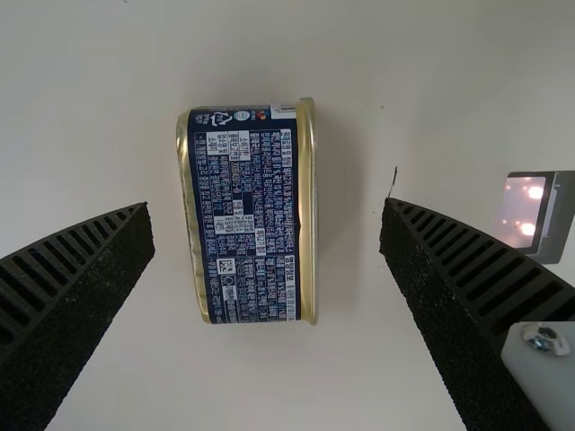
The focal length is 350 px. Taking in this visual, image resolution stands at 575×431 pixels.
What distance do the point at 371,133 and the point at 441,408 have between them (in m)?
0.217

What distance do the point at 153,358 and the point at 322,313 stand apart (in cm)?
10.9

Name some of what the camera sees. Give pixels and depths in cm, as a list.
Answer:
- navy-and-gold metal can (243, 216): 13.5 cm

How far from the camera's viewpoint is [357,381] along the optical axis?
24.4 centimetres

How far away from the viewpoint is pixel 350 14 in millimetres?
164

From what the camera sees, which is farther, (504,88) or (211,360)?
(211,360)

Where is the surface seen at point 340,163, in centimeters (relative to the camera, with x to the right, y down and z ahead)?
(2.8, -2.7, 18.9)

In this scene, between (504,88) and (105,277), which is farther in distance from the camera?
(504,88)

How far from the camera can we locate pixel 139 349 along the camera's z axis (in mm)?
216

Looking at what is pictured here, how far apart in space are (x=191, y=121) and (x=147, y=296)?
0.121 metres

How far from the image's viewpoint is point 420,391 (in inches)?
10.04

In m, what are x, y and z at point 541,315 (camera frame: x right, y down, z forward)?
(0.049, 0.019, 0.067)

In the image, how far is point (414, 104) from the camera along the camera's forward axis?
0.599ft

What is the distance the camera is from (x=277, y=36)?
165 mm

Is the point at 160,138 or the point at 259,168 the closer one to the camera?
the point at 259,168

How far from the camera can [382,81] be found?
17.7 centimetres

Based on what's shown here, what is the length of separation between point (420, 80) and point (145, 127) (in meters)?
0.139

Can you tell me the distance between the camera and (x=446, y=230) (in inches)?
3.82
